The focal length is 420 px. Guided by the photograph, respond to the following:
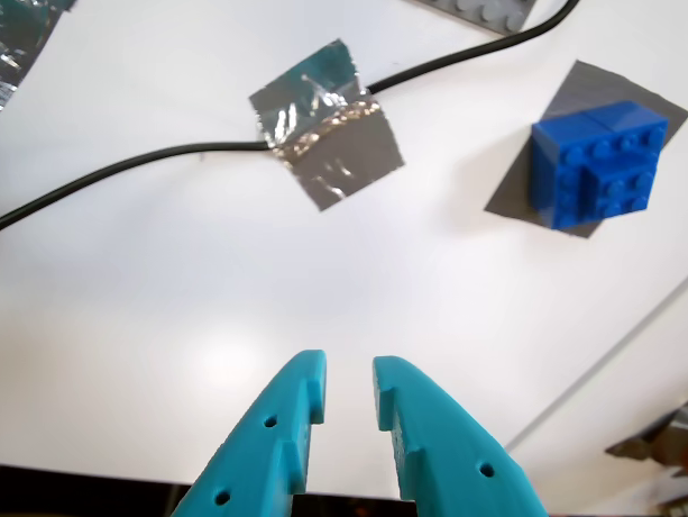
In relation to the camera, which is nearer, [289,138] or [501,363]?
[289,138]

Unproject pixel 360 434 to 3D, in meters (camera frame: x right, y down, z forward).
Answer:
(0.010, 0.107, 0.250)

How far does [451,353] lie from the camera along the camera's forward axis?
0.203m

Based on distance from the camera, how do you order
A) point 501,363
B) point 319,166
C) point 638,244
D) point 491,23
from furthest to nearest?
point 501,363 > point 638,244 > point 319,166 > point 491,23

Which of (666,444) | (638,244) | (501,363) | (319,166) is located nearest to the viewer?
(319,166)

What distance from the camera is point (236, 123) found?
130 mm

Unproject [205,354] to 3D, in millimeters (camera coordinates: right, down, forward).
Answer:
(-66, 46, 198)

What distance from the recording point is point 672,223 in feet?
0.535

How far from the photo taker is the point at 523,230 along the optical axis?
0.528ft

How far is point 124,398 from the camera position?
220 millimetres

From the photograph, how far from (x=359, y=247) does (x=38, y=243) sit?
117 mm

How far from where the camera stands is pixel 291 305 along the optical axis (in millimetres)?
177

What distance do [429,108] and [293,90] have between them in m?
0.041

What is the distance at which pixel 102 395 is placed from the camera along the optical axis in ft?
0.714

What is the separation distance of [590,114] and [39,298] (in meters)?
0.207

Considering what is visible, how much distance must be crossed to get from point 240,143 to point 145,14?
0.128 feet

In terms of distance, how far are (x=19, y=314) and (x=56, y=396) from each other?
68 millimetres

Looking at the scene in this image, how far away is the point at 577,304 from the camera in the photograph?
18.5cm

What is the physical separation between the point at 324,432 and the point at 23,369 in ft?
0.521

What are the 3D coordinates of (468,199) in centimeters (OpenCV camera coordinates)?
(4.4, -2.0, 15.1)

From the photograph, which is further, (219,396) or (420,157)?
(219,396)

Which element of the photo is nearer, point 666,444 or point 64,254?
point 64,254

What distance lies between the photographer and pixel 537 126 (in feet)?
0.442
